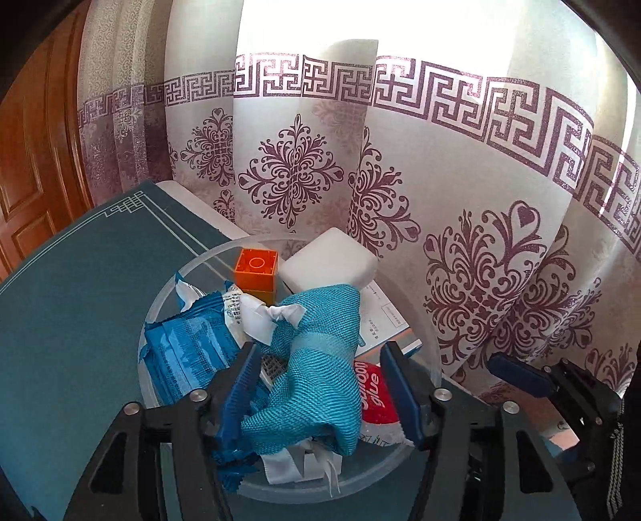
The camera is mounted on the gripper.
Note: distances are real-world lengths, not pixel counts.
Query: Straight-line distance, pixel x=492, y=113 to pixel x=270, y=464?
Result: approx. 224 millimetres
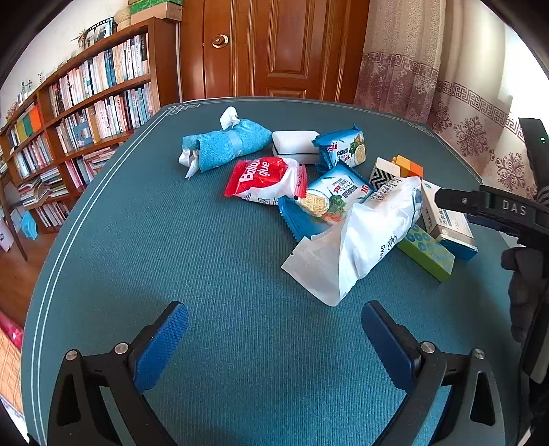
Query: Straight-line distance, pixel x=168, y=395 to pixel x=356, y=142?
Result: approx. 284 millimetres
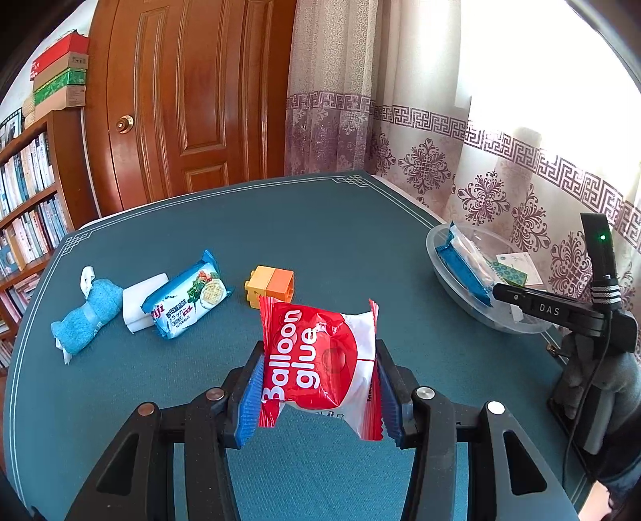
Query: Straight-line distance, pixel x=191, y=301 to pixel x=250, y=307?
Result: approx. 62 millimetres
